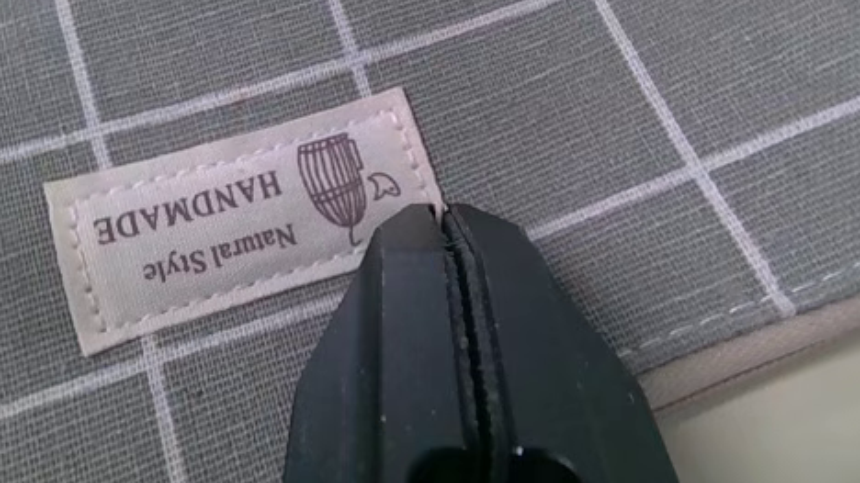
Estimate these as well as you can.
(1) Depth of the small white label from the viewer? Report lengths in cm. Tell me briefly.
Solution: Around 11 centimeters.
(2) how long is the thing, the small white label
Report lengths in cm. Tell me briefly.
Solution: Roughly 6 centimeters at its longest.
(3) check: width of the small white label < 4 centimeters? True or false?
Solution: True.
